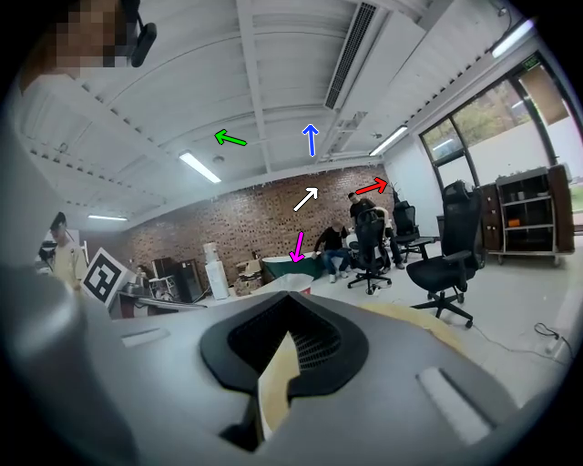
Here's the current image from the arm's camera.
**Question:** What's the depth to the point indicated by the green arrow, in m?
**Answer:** 1.94 metres

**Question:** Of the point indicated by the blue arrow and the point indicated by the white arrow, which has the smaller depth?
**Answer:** the point indicated by the blue arrow

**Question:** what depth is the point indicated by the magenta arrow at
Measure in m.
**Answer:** 2.83 metres

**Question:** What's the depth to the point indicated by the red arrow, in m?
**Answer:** 3.75 metres

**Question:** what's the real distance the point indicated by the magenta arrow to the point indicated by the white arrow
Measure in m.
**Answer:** 1.98 metres

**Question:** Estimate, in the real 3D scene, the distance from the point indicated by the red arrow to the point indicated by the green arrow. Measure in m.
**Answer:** 4.57 metres

